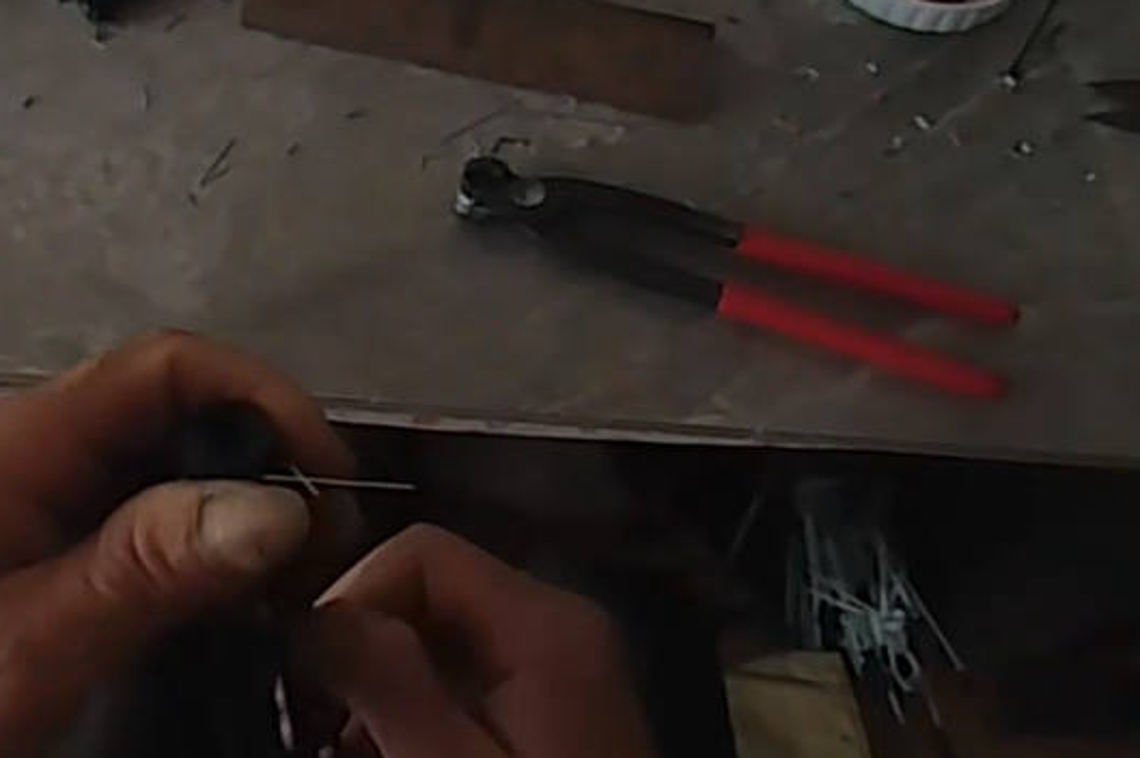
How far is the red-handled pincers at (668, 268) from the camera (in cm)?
43.1
